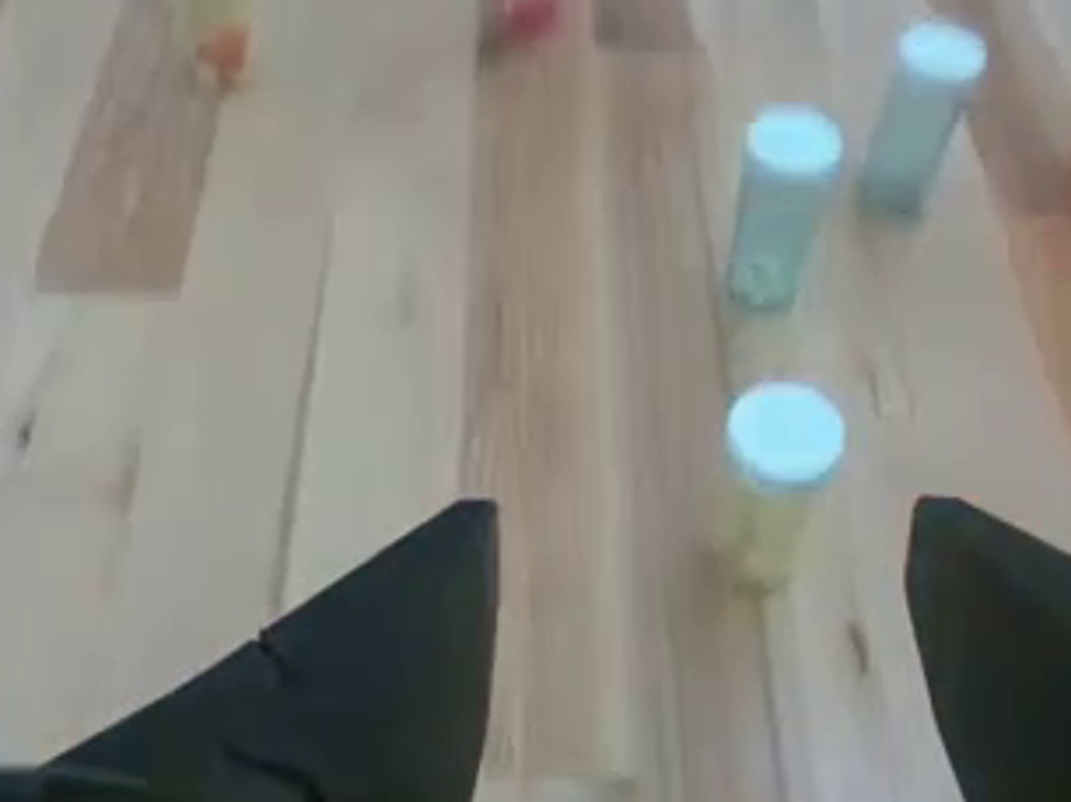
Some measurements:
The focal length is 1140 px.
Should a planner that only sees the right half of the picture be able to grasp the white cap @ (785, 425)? yes
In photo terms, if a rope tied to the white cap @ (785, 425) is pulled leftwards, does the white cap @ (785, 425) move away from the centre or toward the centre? toward the centre
